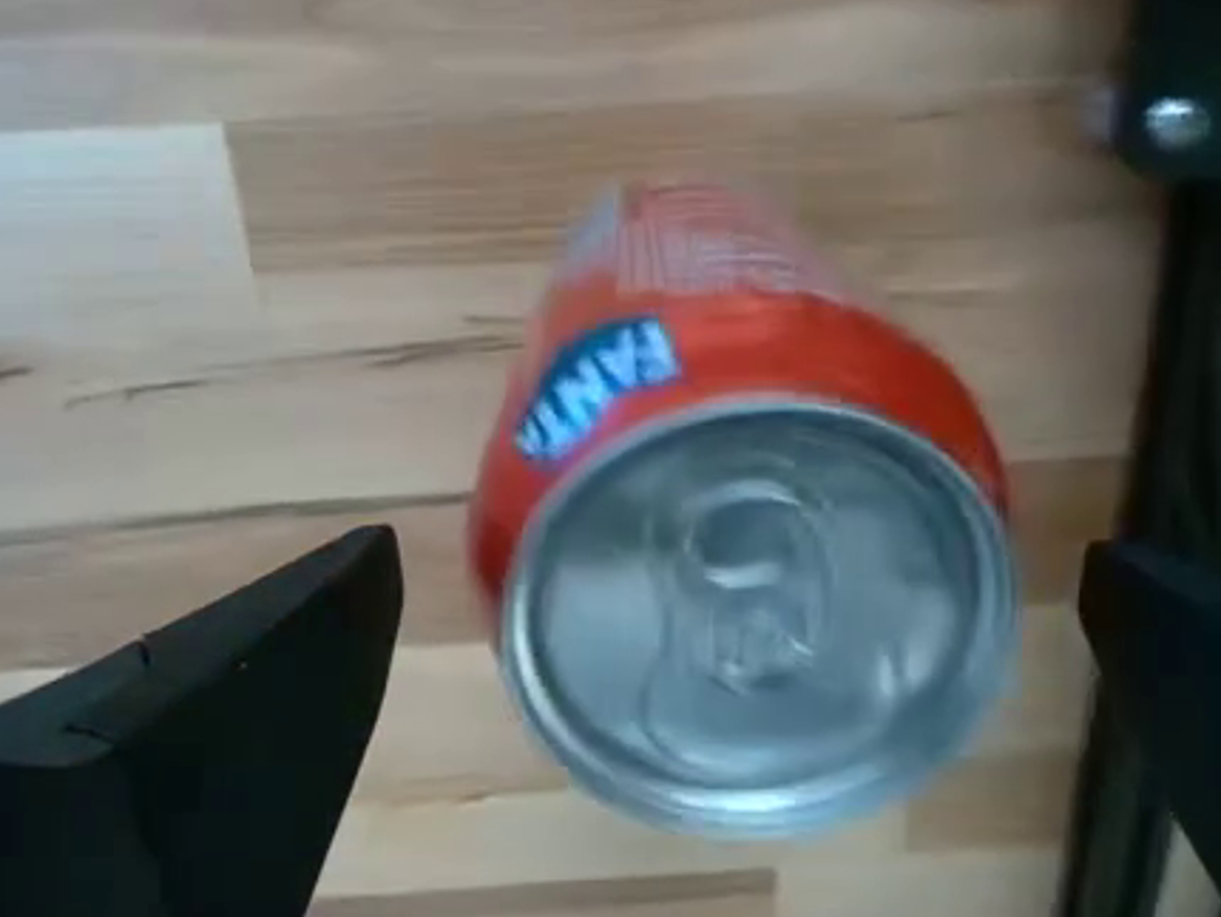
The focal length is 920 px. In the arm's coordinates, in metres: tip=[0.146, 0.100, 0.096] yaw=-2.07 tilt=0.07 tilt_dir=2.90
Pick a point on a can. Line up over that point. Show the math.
Can: pixel (745, 555)
Going straight down, the gripper lands at: (760, 572)
Gap right in the picture ≈ -0.003 m
Gap up in the picture ≈ 0.008 m
Picture right, in the arm's axes = (cos(yaw), sin(yaw)) = (cos(-2.07), sin(-2.07)) = (-0.479, -0.878)
Picture up, in the arm's axes = (-sin(yaw), cos(yaw)) = (0.878, -0.479)
Move = gap right * picture right + gap up * picture up = -0.003 * (-0.479, -0.878) + 0.008 * (0.878, -0.479) = (0.008, -0.001) m
New position = tip + move = (0.146, 0.100) + (0.008, -0.001) = (0.154, 0.099) m
Distance to move = sqrt(0.008^2 + (-0.001)^2) = 0.008 m
Lined up to begin with (within 0.02 m)? 0.008 < 0.02, so yes
